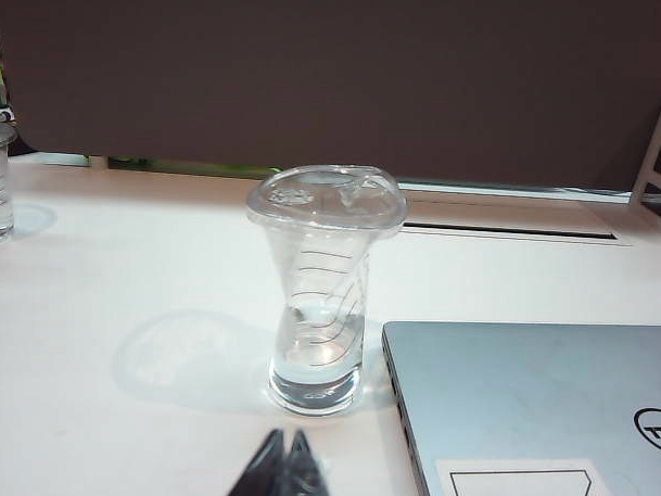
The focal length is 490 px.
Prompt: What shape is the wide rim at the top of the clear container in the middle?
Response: round

Prompt: Please report the distance between the lens and the surface at x=539, y=116. A rough figure will do. Tell me briefly.
Response: It's roughly 67 centimetres from the lens.

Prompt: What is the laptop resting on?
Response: The laptop is resting on a white table.

Prompt: When you look at this picture and think about how far things are from the camera, which would you say is nearer, the laptop @ x=544, y=407 or the surface at x=112, y=316? Tell me briefly.
Response: The laptop @ x=544, y=407.

Prompt: From where this photo was taken, how far away is the spot @ x=323, y=289? A rough figure will do. Tell me briefly.
Response: I'd say 29 centimetres.

Prompt: how far away is the surface at x=124, y=346 from the camera in this shot
A rough figure will do. Tell me briefly.
Response: Its depth is about 37 centimetres.

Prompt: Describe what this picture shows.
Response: A clear container with lines marked on its side and some clear liquid in it stands on a white desk beside a closed laptop, with a dark panel behind and the gripper's tips at the bottom edge.

